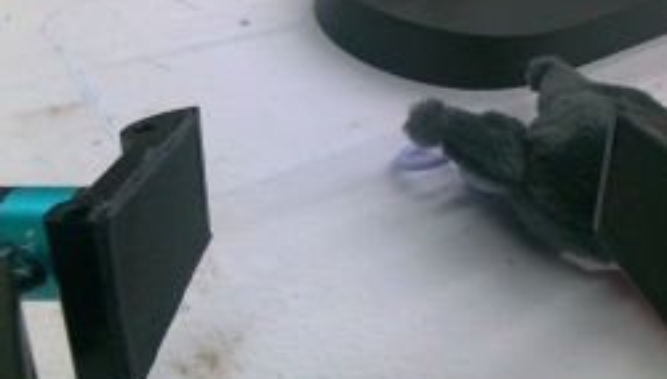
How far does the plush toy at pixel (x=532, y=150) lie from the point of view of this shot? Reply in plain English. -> Close to 18.3 cm.
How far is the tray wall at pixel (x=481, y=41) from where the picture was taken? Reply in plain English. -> About 25.7 cm from the camera.
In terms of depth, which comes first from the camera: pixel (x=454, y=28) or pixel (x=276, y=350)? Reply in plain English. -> Pixel (x=276, y=350) is nearer the lens.
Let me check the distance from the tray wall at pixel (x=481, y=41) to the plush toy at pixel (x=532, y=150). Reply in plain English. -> 9.3 cm or so.
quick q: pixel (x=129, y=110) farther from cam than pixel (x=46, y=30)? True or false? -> false
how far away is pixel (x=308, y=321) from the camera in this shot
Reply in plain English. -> About 17.9 cm from the camera.
